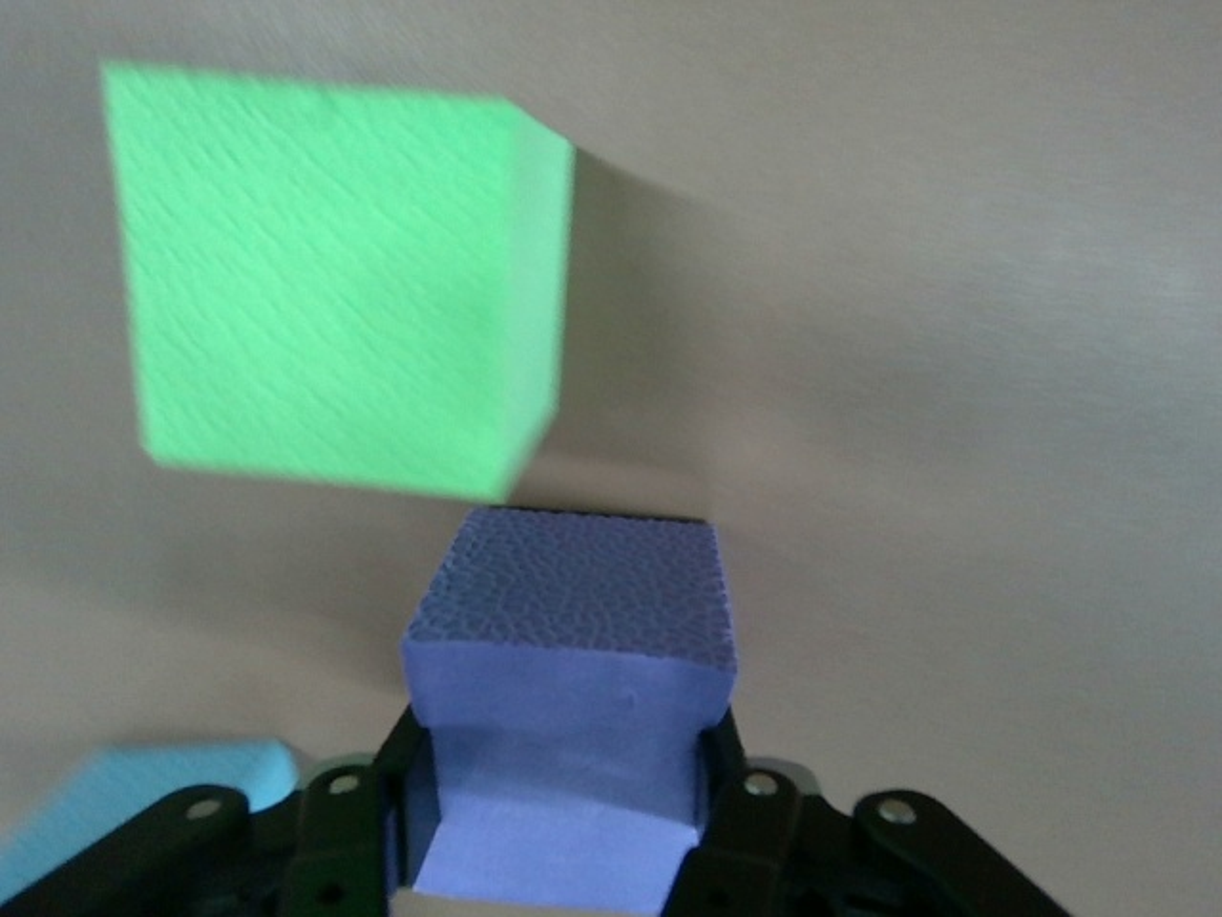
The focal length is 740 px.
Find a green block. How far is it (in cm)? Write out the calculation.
Pixel: (333, 289)
Endpoints: (307, 478), (344, 86)
Apparent size = sqrt((344 - 307)^2 + (478 - 86)^2) = 394 px
Physical size: about 5.9 cm
Distance = focal length * physical size / apparent size = 740 * 5.9 / 394 = 11.1 cm
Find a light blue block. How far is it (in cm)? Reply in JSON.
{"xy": [96, 799], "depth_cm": 20.3}
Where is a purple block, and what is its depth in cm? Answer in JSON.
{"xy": [569, 640], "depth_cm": 13.0}
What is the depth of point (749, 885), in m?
0.086
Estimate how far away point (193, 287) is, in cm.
11.2
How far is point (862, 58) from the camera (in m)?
0.151
